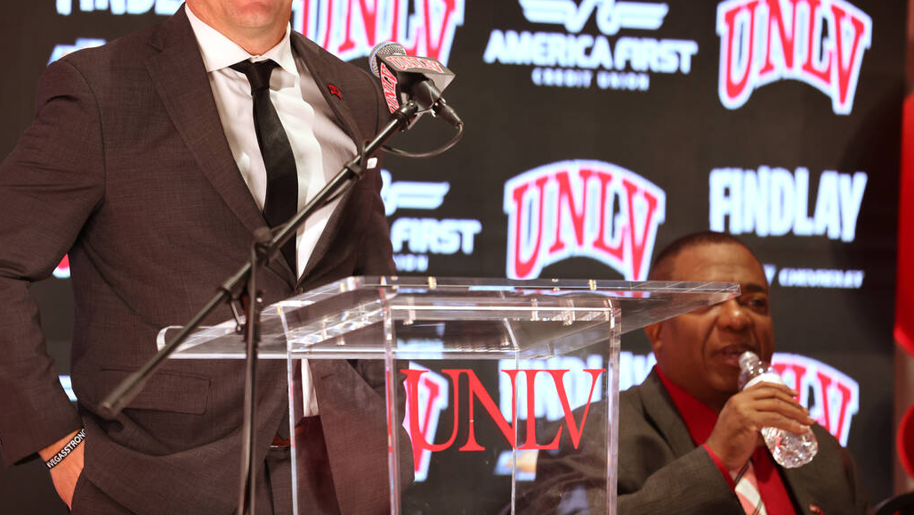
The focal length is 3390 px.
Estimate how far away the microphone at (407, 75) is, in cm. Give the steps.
Opposite edges: (373, 48), (440, 96)
Physical span across the line of sight ≈ 9.7 cm
Span in the image = sqrt((440 - 373)^2 + (96 - 48)^2) = 82 px
Depth = focal length * physical span / span in the image = 3390 * 9.7 / 82 = 401.0 cm
